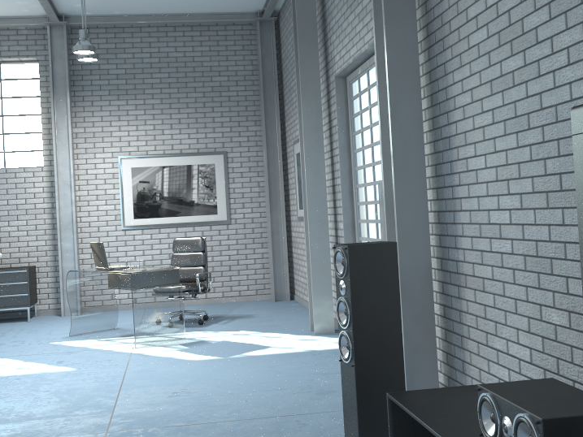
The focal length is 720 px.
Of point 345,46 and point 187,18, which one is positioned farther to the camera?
point 187,18

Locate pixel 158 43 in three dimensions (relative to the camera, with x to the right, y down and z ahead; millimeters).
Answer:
(-1851, -2433, 9890)

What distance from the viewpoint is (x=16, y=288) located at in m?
9.08

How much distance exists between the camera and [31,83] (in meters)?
9.80

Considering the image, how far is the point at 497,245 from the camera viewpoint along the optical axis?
3677 mm

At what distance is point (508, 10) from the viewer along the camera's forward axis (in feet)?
11.1

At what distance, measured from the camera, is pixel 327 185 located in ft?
24.7

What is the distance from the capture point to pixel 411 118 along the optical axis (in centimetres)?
431

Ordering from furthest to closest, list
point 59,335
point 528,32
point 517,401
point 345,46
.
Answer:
point 59,335 > point 345,46 > point 528,32 > point 517,401

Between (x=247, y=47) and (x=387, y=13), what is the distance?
605cm

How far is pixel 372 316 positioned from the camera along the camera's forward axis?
3.20 m

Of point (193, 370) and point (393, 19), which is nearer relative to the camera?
point (393, 19)

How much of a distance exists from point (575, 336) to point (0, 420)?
3.43 m

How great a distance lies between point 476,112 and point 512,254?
2.60 feet

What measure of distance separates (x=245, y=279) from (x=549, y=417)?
8.35 metres

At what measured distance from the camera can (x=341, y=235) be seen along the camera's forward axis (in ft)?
23.1

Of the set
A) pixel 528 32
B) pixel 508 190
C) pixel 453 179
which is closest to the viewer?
pixel 528 32

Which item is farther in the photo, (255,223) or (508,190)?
(255,223)

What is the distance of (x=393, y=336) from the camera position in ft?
10.6

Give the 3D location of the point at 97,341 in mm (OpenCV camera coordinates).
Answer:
(-1971, 1254, 7316)

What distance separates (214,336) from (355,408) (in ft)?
13.8

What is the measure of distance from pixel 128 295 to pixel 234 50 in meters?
3.71

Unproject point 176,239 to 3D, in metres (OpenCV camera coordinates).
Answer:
(-1.36, 0.24, 8.51)
